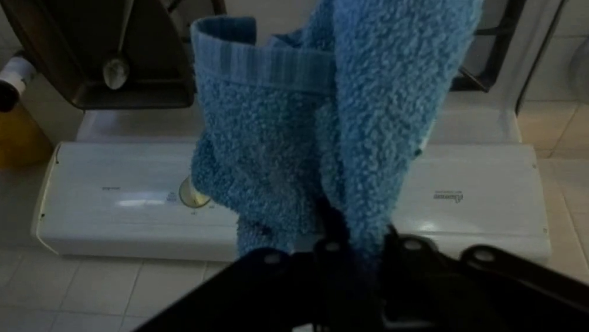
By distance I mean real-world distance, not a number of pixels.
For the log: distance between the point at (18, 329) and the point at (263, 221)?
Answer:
26.2 in
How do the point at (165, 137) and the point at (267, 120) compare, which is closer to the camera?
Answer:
the point at (267, 120)
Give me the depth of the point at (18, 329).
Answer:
24.9 in
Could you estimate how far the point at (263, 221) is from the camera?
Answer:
6.4 in
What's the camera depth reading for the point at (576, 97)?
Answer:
27.1 in
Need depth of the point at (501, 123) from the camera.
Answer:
28.4 in
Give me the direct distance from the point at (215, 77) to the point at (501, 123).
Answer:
26.8 in
